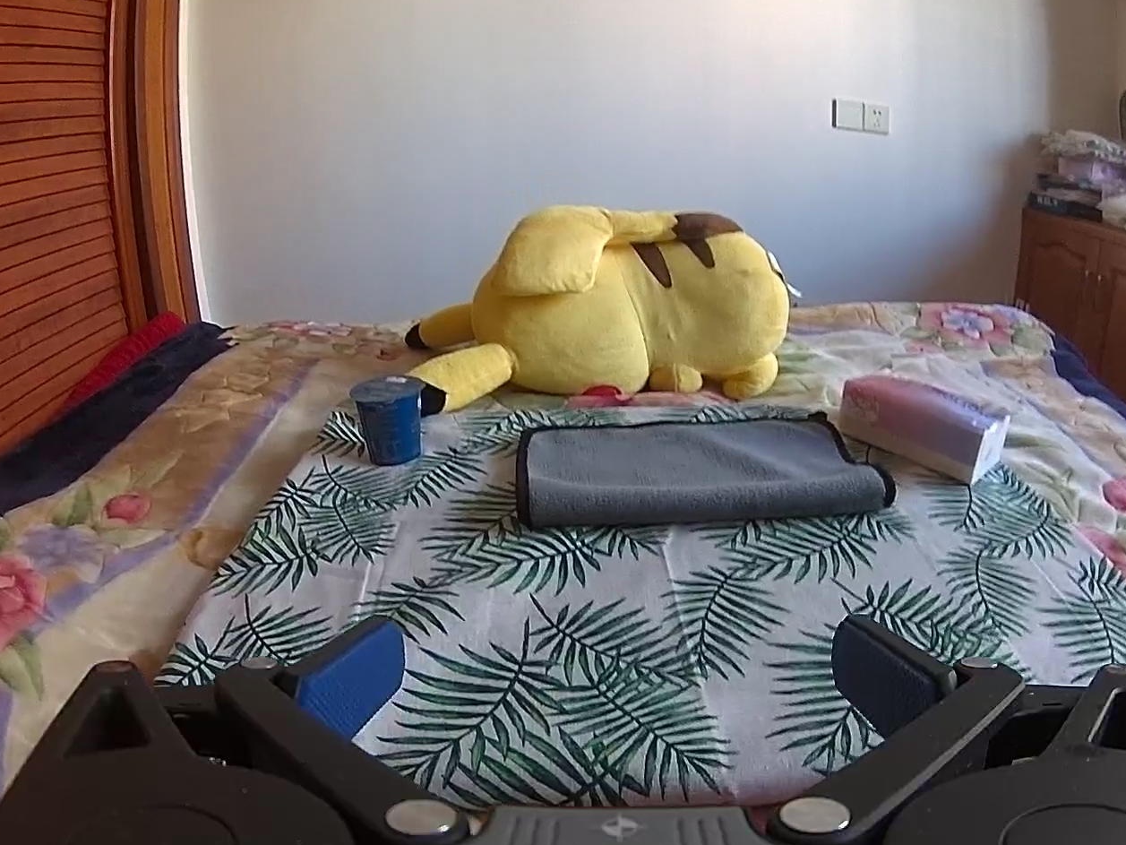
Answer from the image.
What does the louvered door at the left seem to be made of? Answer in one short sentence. It seems to be made of wood.
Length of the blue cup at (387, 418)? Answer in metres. Approx. 0.079 metres
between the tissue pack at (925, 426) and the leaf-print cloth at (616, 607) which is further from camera The tissue pack
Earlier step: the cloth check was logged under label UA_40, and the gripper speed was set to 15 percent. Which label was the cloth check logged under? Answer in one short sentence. The cloth check was logged under label UA_40.
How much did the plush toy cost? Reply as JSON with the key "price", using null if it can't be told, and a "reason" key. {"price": null, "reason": "The photo doesn't show what the plush toy cost."}
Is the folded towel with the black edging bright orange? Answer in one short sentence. No, the folded towel is grey.
